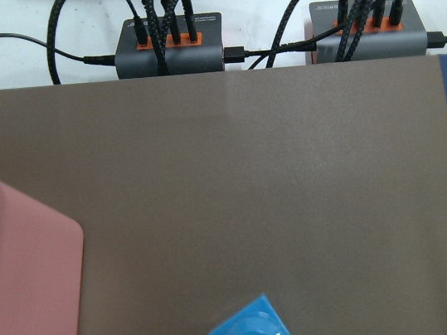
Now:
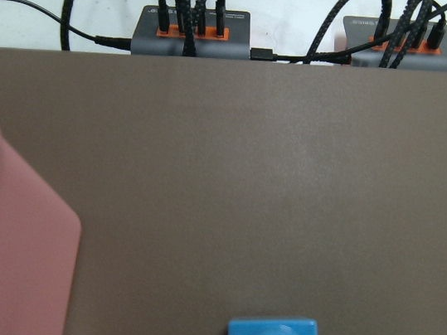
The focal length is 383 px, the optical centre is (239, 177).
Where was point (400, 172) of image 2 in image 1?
[355, 155]
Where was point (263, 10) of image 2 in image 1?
[235, 6]
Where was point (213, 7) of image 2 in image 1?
[185, 16]
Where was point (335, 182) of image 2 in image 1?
[299, 171]
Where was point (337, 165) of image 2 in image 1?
[300, 156]
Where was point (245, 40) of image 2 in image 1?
[218, 41]
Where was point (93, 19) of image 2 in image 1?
[81, 39]
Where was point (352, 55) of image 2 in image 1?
[317, 43]
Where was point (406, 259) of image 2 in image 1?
[364, 230]
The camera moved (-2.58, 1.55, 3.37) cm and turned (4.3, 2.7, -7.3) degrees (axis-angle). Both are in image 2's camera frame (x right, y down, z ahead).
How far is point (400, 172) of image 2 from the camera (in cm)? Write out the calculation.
Same point in image 1: (355, 155)
Lens distortion: small
With the camera's turn undone = (355, 155) rotated by (-4.3, -2.7, 7.3) degrees = (336, 197)
Shift in x = 336 - 400 = -64 px
Pixels from centre = 336 - 239 = 97 px
Depth = (focal length × move right - pixels from centre × move ahead) / shift = (383 × (-2.58) - 97 × 3.37) / (-64) = (-988.14 - 326.89) / (-64) = -1315.03 / (-64) = 20.5 cm
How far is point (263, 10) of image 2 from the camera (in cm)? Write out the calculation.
Same point in image 1: (235, 6)
Lens distortion: small
With the camera's turn undone = (235, 6) rotated by (-4.3, -2.7, 7.3) degrees = (237, 39)
Shift in y = 39 - 10 = 29 px
Pixels from centre = 39 - 177 = -138 px
Depth = (focal length × move down - pixels from centre × move ahead) / shift = (383 × 1.55 - (-138) × 3.37) / 29 = (593.65 - (-465.06)) / 29 = 1058.71 / 29 = 36.5 cm
